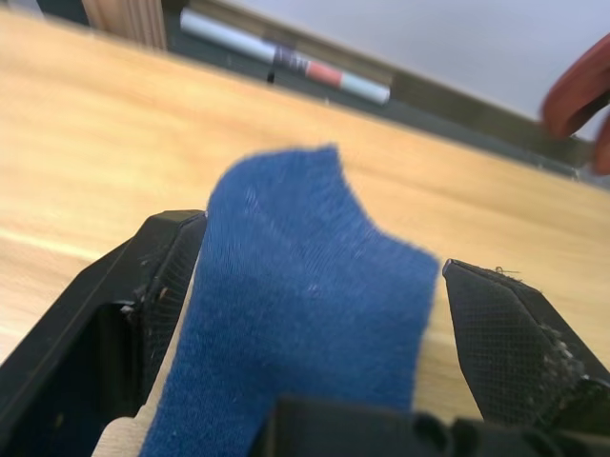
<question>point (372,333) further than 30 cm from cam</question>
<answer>no</answer>
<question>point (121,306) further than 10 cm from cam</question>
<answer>no</answer>
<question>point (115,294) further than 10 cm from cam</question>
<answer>no</answer>
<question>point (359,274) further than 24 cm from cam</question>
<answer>no</answer>
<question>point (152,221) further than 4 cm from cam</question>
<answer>yes</answer>
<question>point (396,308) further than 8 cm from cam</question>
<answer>yes</answer>
